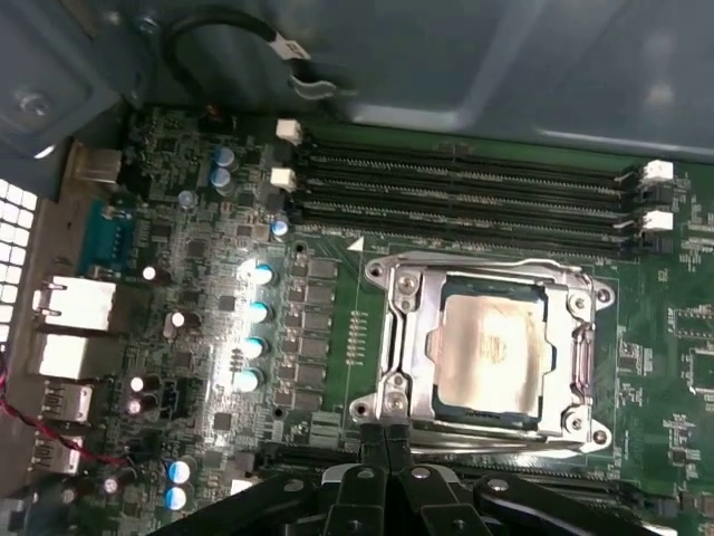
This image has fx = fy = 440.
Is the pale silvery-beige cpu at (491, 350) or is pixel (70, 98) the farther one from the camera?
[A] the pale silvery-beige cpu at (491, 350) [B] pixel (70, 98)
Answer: A
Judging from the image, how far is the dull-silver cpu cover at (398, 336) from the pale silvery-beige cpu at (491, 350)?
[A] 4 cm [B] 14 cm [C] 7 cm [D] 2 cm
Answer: A
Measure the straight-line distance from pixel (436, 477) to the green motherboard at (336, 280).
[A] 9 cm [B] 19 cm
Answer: A
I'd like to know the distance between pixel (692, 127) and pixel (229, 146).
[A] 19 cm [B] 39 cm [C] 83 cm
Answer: A
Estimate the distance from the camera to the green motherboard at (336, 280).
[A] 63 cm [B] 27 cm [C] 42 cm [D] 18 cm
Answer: D
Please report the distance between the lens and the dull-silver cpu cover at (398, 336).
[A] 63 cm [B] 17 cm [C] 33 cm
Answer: B
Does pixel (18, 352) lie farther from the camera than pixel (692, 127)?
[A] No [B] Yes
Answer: A
